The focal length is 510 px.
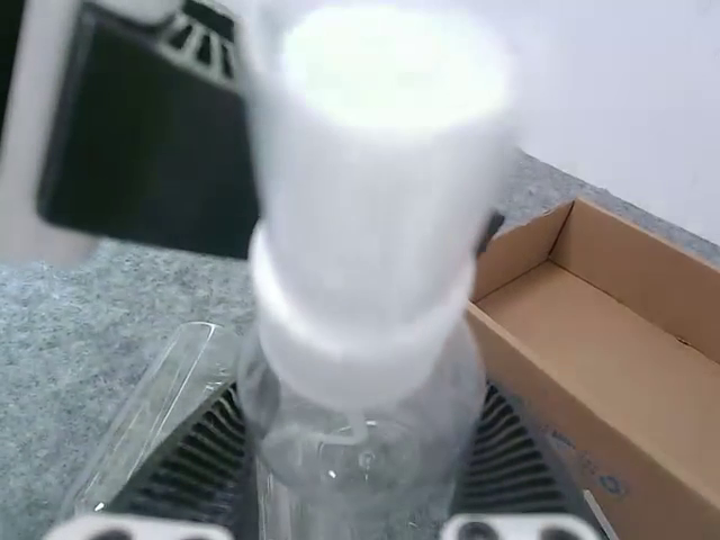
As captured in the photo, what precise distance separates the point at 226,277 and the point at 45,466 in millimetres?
133

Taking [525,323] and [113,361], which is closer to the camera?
[113,361]

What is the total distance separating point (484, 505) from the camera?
0.08m

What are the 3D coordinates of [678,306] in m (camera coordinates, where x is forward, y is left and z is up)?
(0.296, -0.179, -0.021)

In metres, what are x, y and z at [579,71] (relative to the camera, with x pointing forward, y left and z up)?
(0.450, -0.185, 0.177)

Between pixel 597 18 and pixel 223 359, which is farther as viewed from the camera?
pixel 597 18

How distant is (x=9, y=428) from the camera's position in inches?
8.36

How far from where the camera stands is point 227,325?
27.3 cm

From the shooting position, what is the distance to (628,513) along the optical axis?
0.20 m

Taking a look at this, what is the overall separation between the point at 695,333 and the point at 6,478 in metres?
0.35

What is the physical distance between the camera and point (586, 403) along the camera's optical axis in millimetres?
194

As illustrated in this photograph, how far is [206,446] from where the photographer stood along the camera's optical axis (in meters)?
0.09

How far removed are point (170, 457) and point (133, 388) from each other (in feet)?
0.55

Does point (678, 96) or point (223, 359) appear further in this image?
point (678, 96)

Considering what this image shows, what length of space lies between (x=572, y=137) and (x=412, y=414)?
0.45 m

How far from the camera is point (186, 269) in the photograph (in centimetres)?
30.4

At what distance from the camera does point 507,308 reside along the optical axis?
30.8cm

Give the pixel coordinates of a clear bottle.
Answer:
(358, 433)
